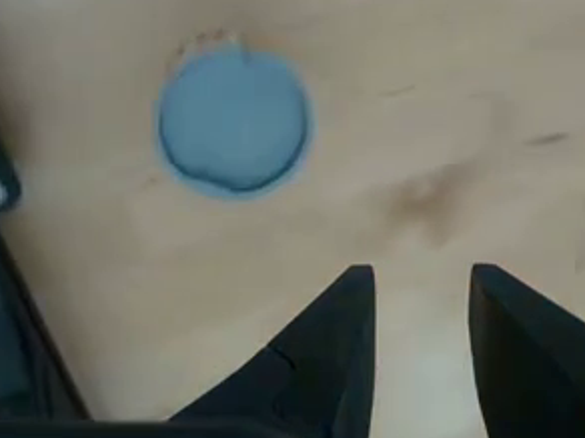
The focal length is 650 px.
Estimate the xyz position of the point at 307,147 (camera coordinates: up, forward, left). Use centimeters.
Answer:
(3.0, 26.7, -0.7)

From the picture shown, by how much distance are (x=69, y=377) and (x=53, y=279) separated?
58 mm

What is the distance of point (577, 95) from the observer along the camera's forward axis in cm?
35.0

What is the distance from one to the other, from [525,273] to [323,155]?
157 mm

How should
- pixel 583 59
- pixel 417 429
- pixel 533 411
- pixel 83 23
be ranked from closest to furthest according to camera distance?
pixel 533 411
pixel 83 23
pixel 583 59
pixel 417 429

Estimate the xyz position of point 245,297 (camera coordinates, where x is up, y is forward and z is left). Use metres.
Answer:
(-0.043, 0.369, 0.025)

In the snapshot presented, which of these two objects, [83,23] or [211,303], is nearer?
[83,23]

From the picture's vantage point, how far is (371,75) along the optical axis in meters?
0.324

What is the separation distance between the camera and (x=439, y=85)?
1.092 ft

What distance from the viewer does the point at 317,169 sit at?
34.2 cm

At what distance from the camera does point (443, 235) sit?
0.374 metres

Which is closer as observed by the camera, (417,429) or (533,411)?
(533,411)

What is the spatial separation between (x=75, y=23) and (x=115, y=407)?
214 millimetres

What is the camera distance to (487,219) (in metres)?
0.375

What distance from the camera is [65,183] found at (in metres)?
0.322

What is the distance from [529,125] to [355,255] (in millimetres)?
123

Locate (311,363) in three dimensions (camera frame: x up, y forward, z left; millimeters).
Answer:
(-15, 71, -2)

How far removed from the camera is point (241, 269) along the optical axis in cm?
36.0

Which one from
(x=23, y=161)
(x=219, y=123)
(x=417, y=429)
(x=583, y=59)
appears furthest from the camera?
(x=417, y=429)

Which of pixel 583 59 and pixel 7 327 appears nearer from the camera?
pixel 7 327

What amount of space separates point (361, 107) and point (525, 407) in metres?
0.267

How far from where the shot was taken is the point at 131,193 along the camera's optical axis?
0.331m

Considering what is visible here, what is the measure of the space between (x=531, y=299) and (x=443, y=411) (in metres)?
0.372
